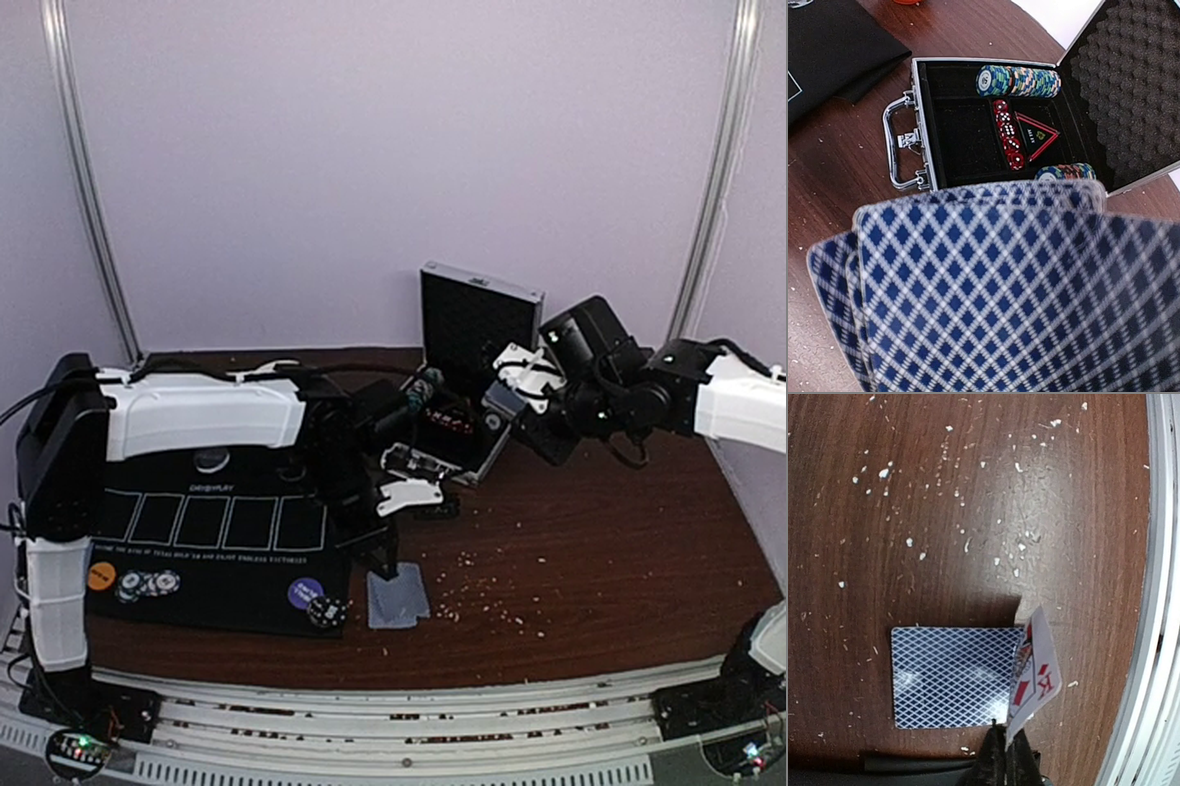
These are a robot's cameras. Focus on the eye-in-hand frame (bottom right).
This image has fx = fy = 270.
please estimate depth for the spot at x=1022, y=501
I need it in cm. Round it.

About 15 centimetres.

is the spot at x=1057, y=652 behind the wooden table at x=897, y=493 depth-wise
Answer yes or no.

Yes.

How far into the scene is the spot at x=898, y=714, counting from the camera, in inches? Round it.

About 6 inches.

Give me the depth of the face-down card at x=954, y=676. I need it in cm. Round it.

About 15 centimetres.

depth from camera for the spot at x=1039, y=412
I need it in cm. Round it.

About 15 centimetres.

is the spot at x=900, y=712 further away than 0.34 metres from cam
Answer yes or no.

No.

